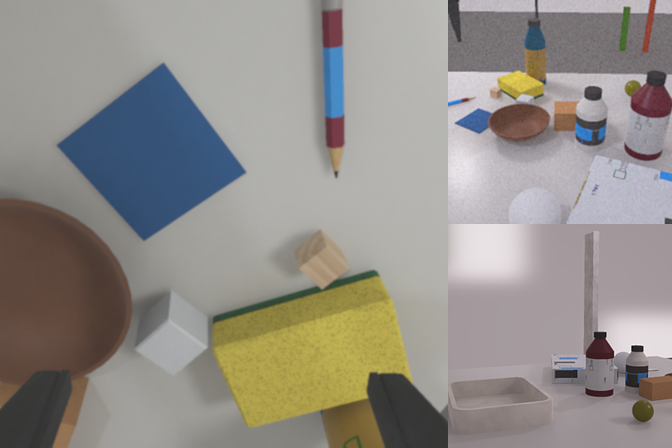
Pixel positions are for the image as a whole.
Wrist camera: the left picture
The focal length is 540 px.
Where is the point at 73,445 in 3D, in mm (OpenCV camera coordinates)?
(-105, 155, 376)

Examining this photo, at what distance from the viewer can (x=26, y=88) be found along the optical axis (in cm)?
26.1

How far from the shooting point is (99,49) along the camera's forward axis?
0.25 metres

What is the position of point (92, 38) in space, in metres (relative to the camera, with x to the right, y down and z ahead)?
(-0.062, -0.087, 0.251)

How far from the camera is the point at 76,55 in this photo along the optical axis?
0.25 m

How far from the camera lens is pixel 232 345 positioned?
29.8cm

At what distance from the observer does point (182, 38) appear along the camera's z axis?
9.93 inches

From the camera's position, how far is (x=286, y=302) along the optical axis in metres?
0.31

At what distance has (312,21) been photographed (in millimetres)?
250

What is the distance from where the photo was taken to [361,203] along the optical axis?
29.4 centimetres

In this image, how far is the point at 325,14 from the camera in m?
0.24

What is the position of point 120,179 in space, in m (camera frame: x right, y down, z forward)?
(-0.055, -0.023, 0.282)
